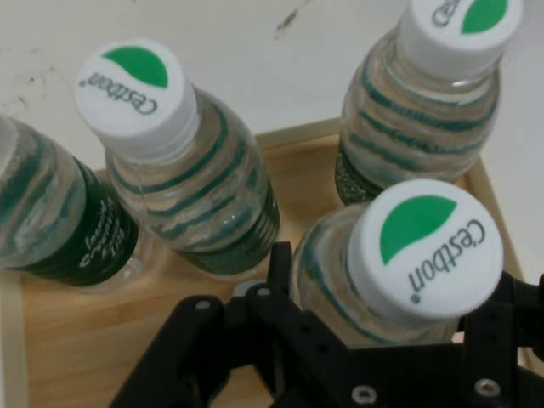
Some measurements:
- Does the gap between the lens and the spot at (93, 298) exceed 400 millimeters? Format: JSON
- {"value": false}
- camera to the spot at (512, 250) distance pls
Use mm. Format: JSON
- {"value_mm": 323}
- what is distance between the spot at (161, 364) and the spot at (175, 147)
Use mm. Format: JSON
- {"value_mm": 76}
